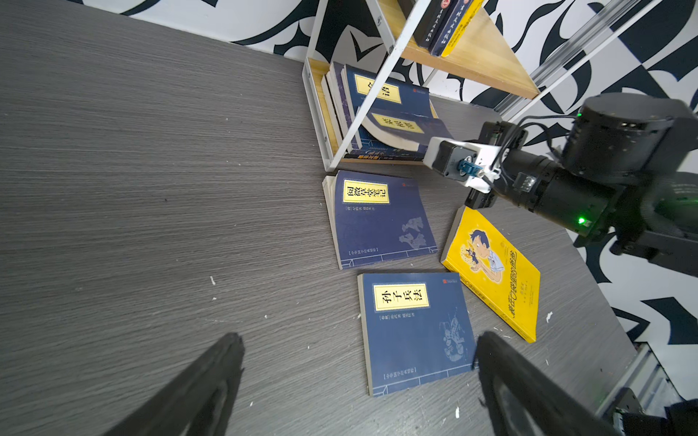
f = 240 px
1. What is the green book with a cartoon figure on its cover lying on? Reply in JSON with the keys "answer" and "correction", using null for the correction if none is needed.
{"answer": "a grey wood-grain surface", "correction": "The book with the cartoon figure is yellow, not green."}
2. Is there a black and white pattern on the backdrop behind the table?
Yes, there is.
3. Is the navy book at (400,130) set back farther from the camera than the point at (320,34)? Answer yes or no.
No
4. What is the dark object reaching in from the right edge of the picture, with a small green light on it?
It is a black robot arm with a gripper on its end.
